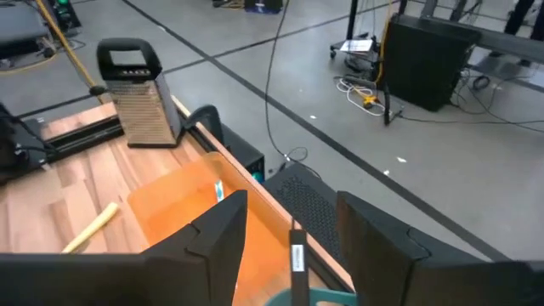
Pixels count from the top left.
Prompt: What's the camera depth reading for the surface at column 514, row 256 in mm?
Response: ~1316 millimeters

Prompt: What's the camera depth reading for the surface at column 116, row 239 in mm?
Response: ~488 millimeters

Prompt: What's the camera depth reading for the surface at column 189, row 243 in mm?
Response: ~63 millimeters

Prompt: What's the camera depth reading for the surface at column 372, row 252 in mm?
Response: ~76 millimeters

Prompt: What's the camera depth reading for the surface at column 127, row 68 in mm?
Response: ~544 millimeters

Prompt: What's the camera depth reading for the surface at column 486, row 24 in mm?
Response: ~3156 millimeters

